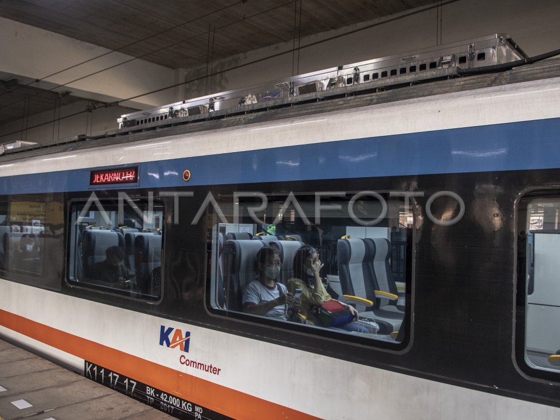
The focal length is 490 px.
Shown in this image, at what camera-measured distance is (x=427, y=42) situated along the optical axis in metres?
7.72

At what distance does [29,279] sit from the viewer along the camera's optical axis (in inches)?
214

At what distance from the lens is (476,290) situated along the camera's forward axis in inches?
87.8

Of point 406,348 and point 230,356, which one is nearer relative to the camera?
point 406,348

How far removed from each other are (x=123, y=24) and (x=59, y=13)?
3.68 ft

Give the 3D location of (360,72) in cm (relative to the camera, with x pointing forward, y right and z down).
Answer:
(322, 53, -90)

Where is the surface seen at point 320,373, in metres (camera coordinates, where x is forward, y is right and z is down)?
(2.73, 0.23, 0.91)

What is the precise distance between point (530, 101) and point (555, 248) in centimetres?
65

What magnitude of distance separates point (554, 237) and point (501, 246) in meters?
0.21

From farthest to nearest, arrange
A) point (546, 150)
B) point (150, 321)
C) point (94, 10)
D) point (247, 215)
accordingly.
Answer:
point (94, 10), point (150, 321), point (247, 215), point (546, 150)

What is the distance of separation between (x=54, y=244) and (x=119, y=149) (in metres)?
1.48

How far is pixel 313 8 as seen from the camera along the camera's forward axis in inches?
323

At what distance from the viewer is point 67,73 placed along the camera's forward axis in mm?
10317

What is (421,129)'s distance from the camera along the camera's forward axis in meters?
2.48

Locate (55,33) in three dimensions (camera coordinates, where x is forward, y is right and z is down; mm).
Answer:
(9846, -4571, -3577)

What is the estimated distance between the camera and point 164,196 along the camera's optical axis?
12.6 ft

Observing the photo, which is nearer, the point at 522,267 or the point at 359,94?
the point at 522,267

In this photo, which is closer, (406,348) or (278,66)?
(406,348)

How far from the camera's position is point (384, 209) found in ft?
8.42

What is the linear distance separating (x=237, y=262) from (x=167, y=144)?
1205mm

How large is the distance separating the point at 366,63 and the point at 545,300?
5.92 feet

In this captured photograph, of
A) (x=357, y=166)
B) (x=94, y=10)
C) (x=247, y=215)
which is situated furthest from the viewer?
(x=94, y=10)

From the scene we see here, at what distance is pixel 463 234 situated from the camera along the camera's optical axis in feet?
7.54
